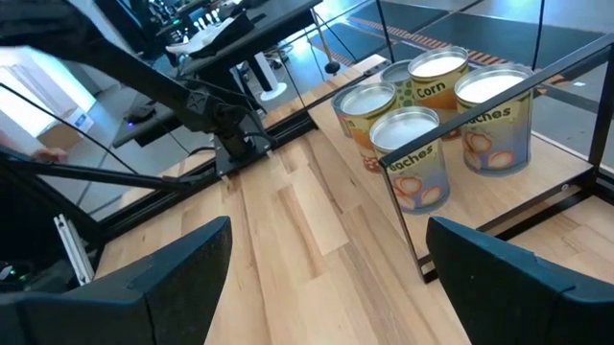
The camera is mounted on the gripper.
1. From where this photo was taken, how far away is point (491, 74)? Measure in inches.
12.6 inches.
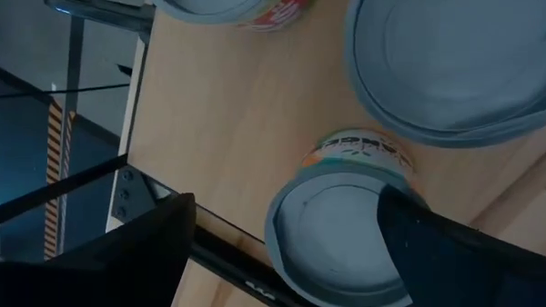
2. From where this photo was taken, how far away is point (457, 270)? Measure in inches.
2.8 inches.
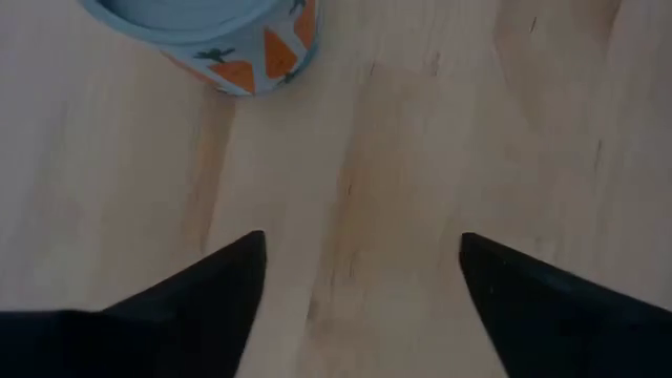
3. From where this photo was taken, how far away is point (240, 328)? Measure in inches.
3.3 inches.
